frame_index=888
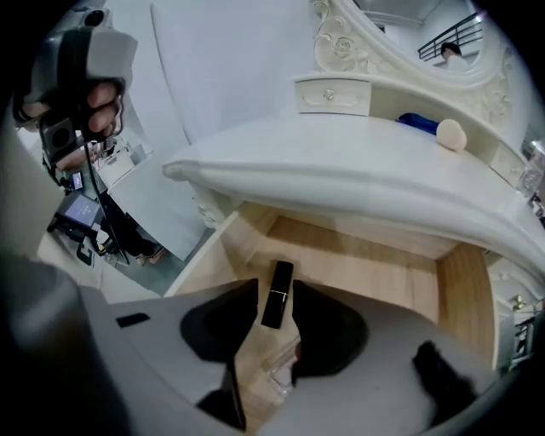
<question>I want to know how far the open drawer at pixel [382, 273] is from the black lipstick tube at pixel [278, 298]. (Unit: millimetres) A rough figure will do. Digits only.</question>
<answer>141</answer>
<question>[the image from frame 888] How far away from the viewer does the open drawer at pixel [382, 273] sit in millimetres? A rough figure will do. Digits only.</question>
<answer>133</answer>
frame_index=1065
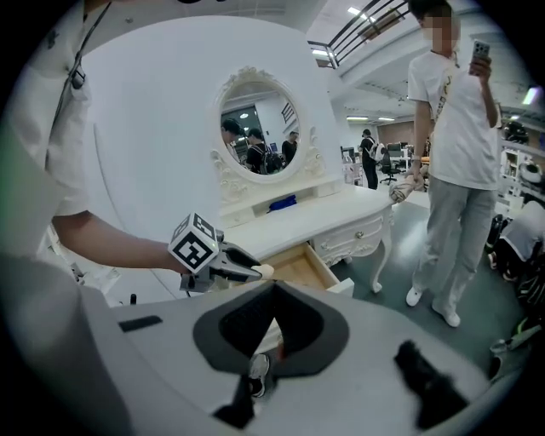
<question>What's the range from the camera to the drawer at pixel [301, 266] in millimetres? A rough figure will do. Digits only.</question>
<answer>485</answer>
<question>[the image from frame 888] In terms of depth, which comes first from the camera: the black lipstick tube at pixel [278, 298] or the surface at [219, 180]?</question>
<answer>surface at [219, 180]</answer>
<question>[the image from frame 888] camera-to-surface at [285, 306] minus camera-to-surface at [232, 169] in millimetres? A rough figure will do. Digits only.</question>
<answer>58</answer>
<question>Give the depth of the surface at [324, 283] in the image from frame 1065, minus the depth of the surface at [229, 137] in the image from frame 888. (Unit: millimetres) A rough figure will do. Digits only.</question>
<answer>204</answer>
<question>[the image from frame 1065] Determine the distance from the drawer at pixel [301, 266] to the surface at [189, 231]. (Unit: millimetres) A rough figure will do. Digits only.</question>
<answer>424</answer>
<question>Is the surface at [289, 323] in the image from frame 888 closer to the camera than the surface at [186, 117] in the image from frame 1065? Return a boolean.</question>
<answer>true</answer>
